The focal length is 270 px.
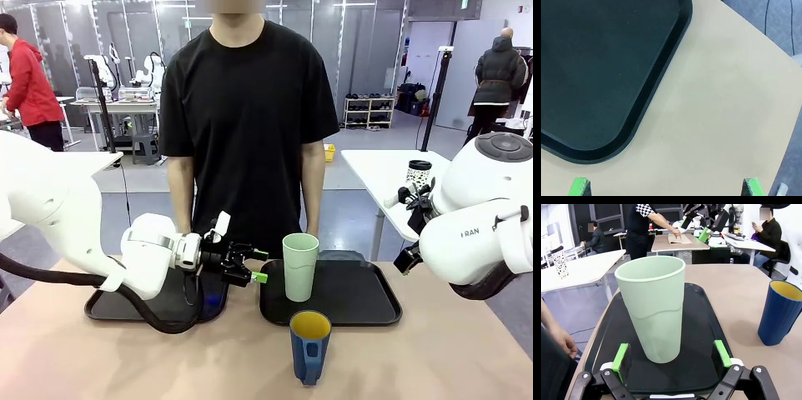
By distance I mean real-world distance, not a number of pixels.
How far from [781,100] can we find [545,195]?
0.354 m

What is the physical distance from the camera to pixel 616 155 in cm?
30.1

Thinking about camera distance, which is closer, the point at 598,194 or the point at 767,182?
the point at 598,194

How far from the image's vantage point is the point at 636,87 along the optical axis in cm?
31.1

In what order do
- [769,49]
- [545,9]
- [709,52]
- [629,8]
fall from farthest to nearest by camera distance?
[769,49] → [709,52] → [629,8] → [545,9]

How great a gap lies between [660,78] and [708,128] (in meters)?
0.093

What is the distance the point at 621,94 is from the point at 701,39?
131 mm

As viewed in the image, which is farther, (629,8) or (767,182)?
(767,182)

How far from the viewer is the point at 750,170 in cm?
36.1

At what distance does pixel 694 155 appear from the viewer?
0.333 meters

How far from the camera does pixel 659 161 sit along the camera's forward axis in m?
0.318

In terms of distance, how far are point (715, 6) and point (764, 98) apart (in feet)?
0.497

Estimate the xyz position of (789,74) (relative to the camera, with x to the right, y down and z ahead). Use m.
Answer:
(0.190, -0.039, 0.400)

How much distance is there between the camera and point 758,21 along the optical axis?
1.450 m

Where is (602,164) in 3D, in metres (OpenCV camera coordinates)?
(-0.079, 0.076, 0.294)

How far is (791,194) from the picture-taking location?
146.0cm

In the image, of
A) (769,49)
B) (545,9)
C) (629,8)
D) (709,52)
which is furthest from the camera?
(769,49)

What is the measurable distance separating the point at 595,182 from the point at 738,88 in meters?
0.225

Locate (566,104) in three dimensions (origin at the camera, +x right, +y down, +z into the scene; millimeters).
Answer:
(-117, 6, 283)

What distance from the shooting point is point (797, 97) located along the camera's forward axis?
40.2 centimetres

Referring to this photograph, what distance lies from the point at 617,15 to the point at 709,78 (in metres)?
0.142

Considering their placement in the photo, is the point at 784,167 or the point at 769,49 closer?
the point at 769,49

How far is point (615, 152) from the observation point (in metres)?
0.284
